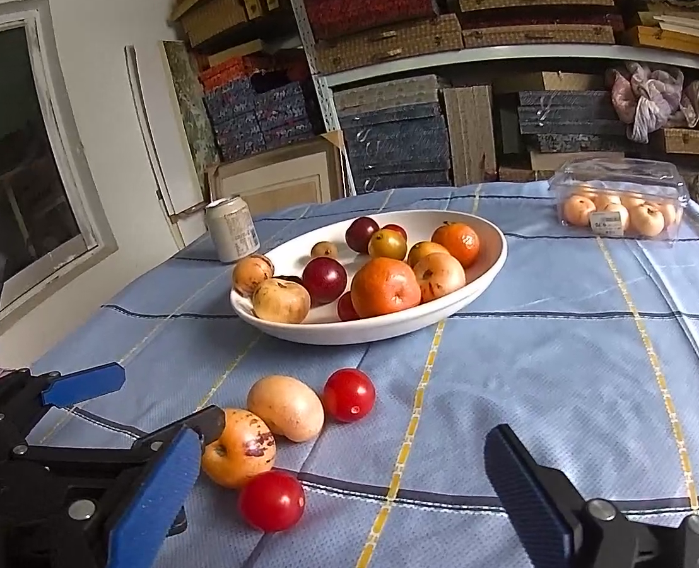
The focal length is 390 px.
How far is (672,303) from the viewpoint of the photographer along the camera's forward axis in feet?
0.784

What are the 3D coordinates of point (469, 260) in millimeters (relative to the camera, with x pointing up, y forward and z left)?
(22, 339, -108)

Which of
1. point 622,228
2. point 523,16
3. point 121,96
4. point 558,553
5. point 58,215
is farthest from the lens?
point 121,96

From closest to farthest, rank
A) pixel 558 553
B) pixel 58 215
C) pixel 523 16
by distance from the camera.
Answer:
1. pixel 558 553
2. pixel 523 16
3. pixel 58 215

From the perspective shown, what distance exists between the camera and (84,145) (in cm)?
116.4

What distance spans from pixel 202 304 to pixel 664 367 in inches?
18.03

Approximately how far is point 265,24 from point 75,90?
0.864 m

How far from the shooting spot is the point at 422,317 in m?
0.254

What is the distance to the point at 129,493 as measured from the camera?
0.232 feet

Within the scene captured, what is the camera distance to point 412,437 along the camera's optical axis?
0.202 m

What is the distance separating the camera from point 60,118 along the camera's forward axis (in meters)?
1.104

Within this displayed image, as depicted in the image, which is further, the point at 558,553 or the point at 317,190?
the point at 317,190

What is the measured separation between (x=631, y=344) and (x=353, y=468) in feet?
0.675

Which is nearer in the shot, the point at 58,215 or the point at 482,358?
the point at 482,358

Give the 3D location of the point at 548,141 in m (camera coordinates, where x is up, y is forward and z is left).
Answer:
(0.505, 1.142, -0.677)

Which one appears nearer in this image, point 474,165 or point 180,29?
point 474,165

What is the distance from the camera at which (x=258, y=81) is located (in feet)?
5.159

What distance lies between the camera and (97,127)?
1.206 m

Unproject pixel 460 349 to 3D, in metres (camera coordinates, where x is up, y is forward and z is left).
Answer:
(-0.045, 0.261, -0.078)

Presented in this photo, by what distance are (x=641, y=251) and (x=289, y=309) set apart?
0.362 m

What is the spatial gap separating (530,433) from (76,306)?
4.686 feet

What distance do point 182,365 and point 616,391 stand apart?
34.3 cm

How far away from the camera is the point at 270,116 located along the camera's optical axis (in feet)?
5.139
